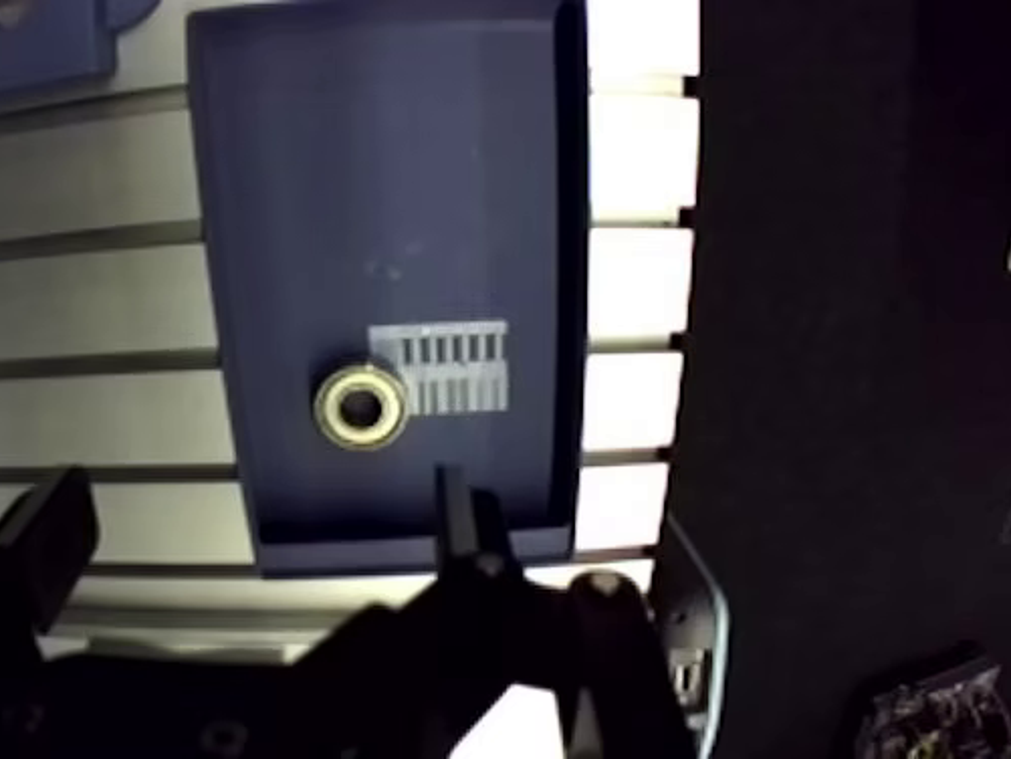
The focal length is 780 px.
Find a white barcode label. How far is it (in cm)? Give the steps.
Pixel: (444, 354)
Endpoints: (395, 370), (504, 366)
Apparent size = sqrt((504 - 395)**2 + (370 - 366)**2) = 109 px
Real size ~ 4.0 cm
Distance from the camera = focal length * real size / apparent size = 780 * 4.0 / 109 = 28.6 cm
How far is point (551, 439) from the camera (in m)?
0.299
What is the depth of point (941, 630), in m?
1.638
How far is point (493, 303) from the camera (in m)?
0.277
